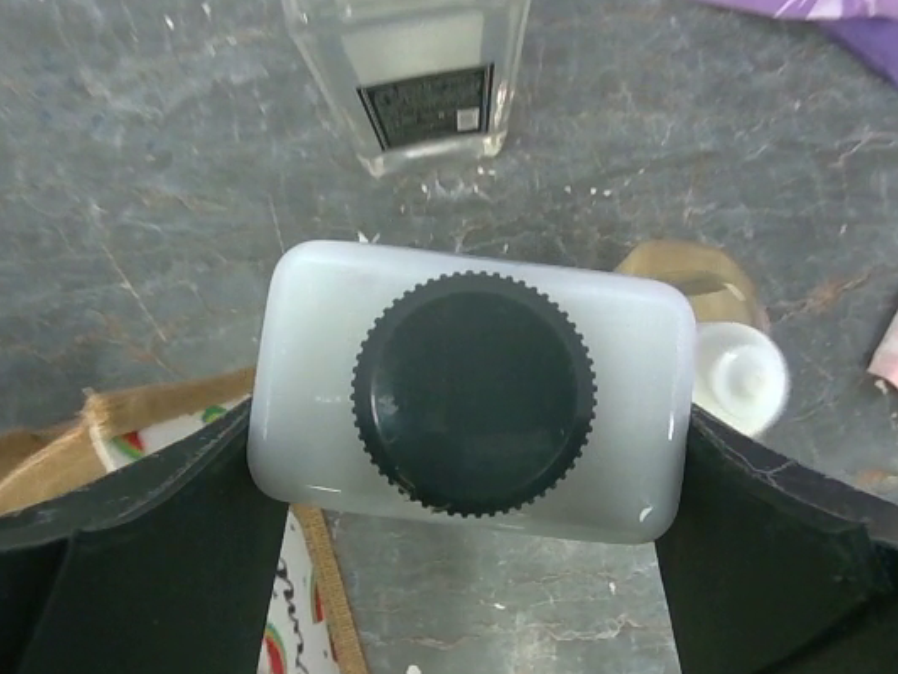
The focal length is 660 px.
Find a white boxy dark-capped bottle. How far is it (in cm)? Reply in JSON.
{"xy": [405, 14], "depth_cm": 19.3}
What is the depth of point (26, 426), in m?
0.34
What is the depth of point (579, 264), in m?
0.35
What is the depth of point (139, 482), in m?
0.09
